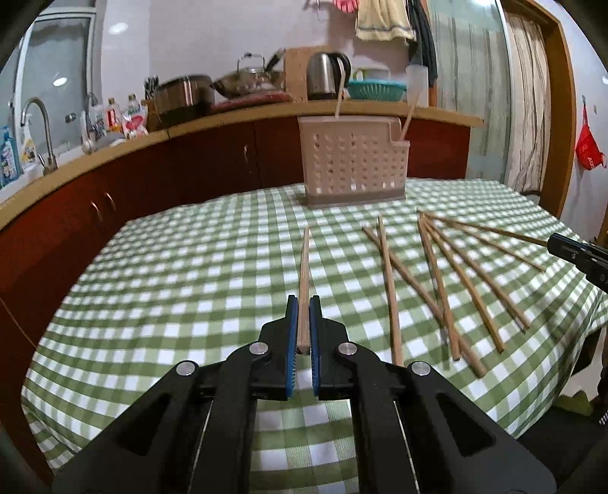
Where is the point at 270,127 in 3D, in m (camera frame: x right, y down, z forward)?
(-0.107, -0.379, 0.679)

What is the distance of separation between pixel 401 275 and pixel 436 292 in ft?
0.140

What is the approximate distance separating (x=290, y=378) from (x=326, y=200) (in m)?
0.337

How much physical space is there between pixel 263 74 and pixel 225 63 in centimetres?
57.2

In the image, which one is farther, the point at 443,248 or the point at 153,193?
the point at 153,193

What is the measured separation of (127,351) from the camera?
0.154 metres

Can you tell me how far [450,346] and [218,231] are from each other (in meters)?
0.331

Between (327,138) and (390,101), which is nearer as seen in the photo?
(327,138)

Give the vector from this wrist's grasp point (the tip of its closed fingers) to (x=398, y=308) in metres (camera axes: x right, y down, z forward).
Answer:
(0.084, 0.021, 0.060)

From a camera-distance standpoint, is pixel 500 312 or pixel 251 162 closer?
pixel 500 312

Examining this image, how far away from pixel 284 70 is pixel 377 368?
4.389 feet

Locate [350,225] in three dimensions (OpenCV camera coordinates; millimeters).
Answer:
(66, -28, 329)

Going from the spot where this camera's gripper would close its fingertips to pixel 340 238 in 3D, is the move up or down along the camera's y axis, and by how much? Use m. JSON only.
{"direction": "up", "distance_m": 0.044}

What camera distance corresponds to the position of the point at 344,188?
369 mm

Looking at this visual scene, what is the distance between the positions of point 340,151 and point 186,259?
0.271m

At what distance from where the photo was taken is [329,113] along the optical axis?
0.622 metres

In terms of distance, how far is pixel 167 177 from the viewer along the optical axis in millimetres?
753

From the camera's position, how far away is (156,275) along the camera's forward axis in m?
0.256

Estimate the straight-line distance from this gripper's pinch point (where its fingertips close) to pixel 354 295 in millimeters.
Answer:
95

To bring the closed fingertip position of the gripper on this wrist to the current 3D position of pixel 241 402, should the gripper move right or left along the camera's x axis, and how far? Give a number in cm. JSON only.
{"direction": "left", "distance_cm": 1.6}

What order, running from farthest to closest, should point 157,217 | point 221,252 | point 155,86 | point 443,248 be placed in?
point 155,86 > point 157,217 > point 221,252 > point 443,248

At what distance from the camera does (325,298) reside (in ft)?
0.695

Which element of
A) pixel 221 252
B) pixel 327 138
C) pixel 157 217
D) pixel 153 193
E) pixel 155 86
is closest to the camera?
pixel 221 252

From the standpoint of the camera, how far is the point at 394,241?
286 millimetres

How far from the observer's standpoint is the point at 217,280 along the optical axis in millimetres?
243

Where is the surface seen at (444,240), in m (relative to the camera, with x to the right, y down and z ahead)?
(0.191, -0.006, 0.278)

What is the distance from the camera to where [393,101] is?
82.8cm
